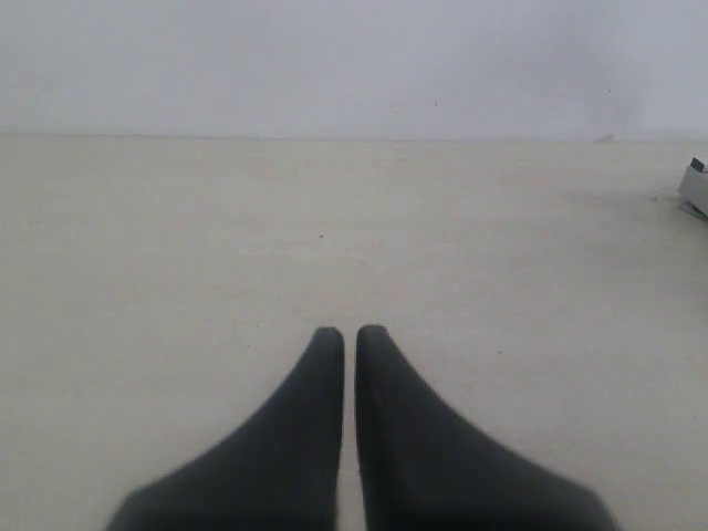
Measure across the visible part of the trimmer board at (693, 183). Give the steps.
Physical span ≈ 5.0 cm
Edge pixels: (693, 158), (693, 206)
Apparent span = 206 − 158 = 48 px
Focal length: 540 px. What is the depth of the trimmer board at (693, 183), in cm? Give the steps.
Distance from the camera = focal length × physical span / apparent span = 540 × 5.0 / 48 = 56.2 cm
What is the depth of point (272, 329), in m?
0.397
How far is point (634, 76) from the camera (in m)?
0.669
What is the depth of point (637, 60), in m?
0.657
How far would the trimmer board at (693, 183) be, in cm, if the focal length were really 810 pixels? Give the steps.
Distance from the camera = focal length × physical span / apparent span = 810 × 5.0 / 48 = 84.4 cm
